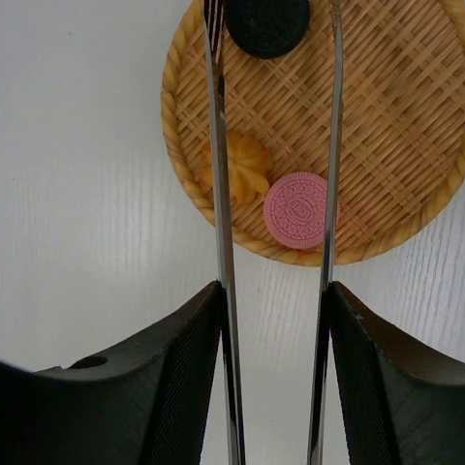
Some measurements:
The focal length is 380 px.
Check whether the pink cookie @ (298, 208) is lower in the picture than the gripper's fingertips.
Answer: no
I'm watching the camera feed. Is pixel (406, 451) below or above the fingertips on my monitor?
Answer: below
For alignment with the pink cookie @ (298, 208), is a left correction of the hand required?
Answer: no
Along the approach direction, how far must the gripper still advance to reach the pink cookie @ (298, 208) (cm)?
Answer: 7.2
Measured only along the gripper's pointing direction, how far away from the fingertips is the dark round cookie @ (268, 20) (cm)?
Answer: 13.5
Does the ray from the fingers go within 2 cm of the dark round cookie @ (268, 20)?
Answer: no
